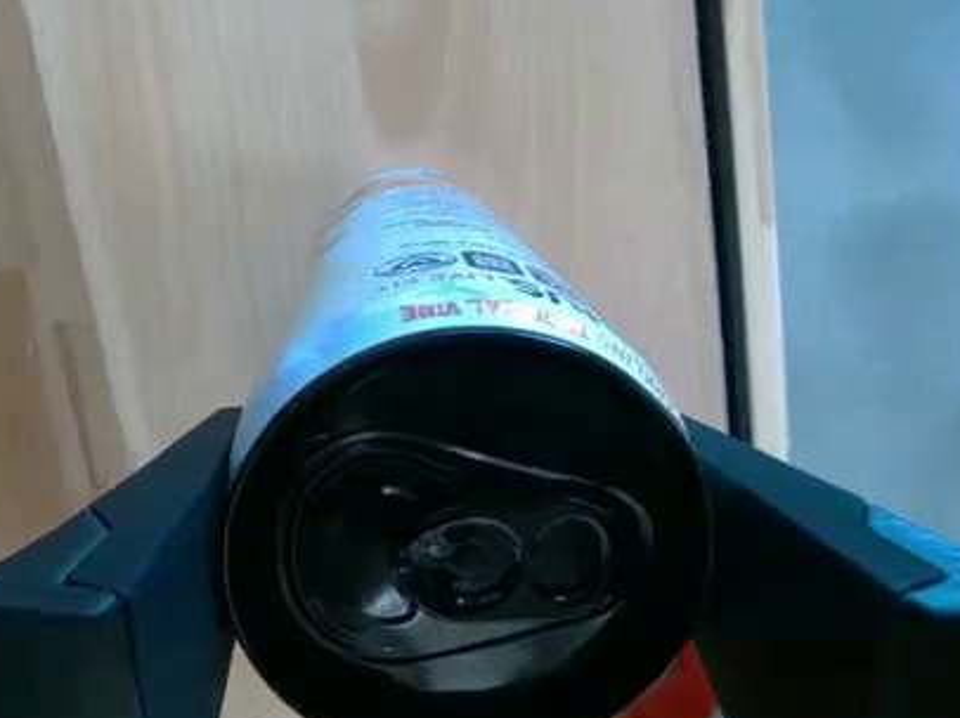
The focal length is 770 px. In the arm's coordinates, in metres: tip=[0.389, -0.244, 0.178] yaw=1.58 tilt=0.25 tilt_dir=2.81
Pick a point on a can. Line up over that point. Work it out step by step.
Can: at (466, 542)
Going straight down, the gripper lands at: (468, 441)
Error right in the image ≈ -0.005 m
Error up in the image ≈ -0.003 m
Image right, in the arm's axes = (cos(yaw), sin(yaw)) = (cos(1.58), sin(1.58)) = (-0.009, 1.000)
Image up, in the arm's axes = (-sin(yaw), cos(yaw)) = (-1.000, -0.009)
Move = error right × image right + error up × image up = -0.005 × (-0.009, 1.000) + (-0.003) × (-1.000, -0.009) = (0.003, -0.005) m
New position = tip + move = (0.389, -0.244) + (0.003, -0.005) = (0.392, -0.249) m
Distance to move = √(0.003² + (-0.005)²) = 0.006 m
Lined up before moving (within 0.02 m)? 0.006 < 0.02, so yes
